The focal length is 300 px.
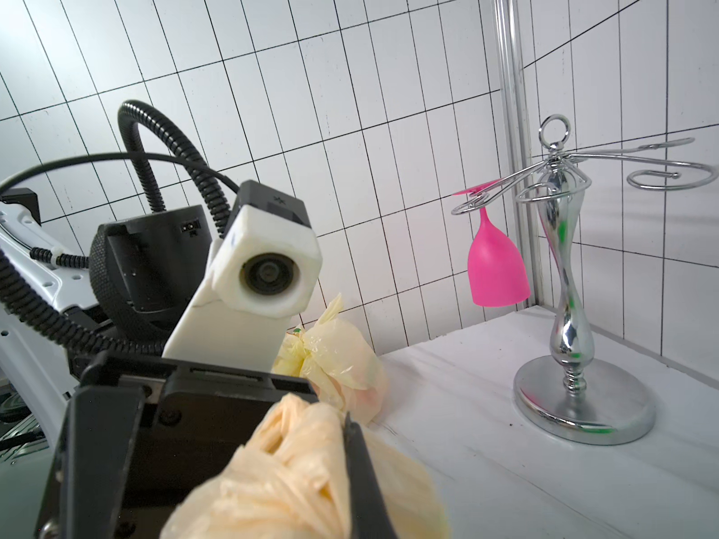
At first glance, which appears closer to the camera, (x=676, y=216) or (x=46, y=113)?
(x=676, y=216)

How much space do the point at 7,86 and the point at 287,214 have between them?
744mm

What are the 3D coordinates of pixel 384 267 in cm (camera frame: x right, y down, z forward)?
(5.1, -0.3, 67.2)

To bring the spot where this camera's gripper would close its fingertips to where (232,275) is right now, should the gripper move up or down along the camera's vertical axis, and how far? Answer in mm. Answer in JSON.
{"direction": "up", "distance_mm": 49}

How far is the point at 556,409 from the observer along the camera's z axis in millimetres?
407

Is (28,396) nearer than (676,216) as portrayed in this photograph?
Yes

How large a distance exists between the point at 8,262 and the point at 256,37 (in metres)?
0.578

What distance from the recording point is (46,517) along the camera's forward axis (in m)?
0.099

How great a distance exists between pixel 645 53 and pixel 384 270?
1.593 feet

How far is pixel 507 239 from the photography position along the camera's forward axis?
0.460m

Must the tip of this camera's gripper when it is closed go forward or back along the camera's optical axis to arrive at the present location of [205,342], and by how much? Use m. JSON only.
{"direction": "forward", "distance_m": 0.033}

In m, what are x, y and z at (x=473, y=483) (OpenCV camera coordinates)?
(0.131, 0.232, 0.359)

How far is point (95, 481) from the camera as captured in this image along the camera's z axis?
77 millimetres

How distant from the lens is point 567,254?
375 mm

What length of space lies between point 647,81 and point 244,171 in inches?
24.70

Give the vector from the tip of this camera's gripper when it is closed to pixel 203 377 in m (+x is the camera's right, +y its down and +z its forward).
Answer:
(-0.062, -0.007, 0.030)

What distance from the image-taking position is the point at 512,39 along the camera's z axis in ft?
1.943

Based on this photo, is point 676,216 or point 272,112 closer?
point 676,216

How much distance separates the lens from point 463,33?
59.6 centimetres

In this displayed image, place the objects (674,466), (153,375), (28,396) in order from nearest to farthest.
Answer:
(153,375), (28,396), (674,466)

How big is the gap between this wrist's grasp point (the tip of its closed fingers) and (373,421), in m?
0.429

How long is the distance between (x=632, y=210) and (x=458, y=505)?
18.21 inches

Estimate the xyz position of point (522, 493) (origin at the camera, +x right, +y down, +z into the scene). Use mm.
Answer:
(176, 227, 339)

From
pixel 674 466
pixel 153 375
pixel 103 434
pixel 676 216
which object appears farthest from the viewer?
pixel 676 216

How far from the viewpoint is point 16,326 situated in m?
0.292

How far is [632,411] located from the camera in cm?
38.4

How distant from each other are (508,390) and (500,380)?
1.06 inches
